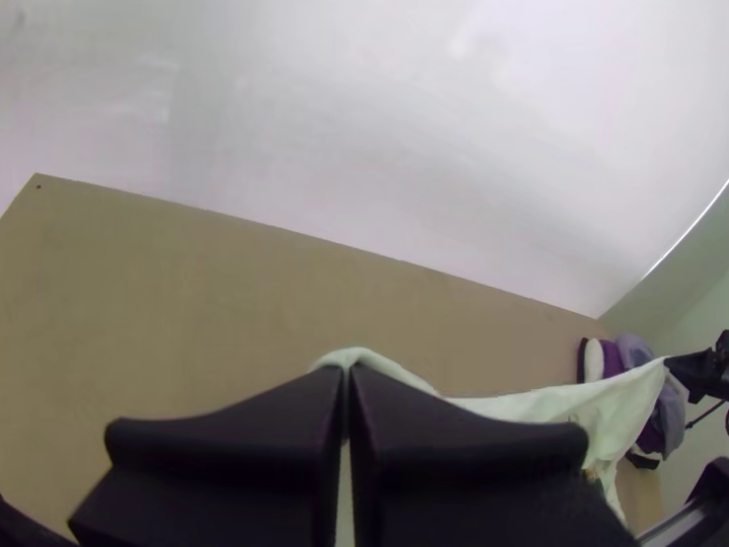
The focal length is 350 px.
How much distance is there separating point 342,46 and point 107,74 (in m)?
0.325

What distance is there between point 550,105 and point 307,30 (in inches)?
15.62

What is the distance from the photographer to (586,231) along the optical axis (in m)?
0.713

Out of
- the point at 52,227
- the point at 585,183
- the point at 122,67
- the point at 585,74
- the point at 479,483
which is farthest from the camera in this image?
the point at 585,183

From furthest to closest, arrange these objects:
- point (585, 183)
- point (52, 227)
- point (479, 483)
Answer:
1. point (585, 183)
2. point (52, 227)
3. point (479, 483)

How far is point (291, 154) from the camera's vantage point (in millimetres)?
482

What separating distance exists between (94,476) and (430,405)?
25.9cm

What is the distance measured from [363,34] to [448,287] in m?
0.384

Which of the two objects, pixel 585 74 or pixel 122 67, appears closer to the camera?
pixel 122 67

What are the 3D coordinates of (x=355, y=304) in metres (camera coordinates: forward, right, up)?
(0.412, -0.010, -0.036)

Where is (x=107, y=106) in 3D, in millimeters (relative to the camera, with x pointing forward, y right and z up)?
(354, -359, 241)

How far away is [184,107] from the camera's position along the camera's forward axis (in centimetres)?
39.3

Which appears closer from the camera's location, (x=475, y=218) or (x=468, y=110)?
(x=468, y=110)

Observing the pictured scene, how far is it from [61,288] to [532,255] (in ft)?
2.750

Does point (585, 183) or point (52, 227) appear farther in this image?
point (585, 183)

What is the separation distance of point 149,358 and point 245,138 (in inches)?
13.01

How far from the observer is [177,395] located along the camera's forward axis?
242 mm

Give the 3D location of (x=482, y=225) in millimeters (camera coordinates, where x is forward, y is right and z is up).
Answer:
(647, 229, 93)

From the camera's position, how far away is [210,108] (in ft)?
1.324

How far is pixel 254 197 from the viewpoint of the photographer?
521 millimetres

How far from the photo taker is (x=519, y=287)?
0.821 meters

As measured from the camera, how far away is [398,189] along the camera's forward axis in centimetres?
56.0

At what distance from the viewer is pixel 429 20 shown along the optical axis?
1.192ft
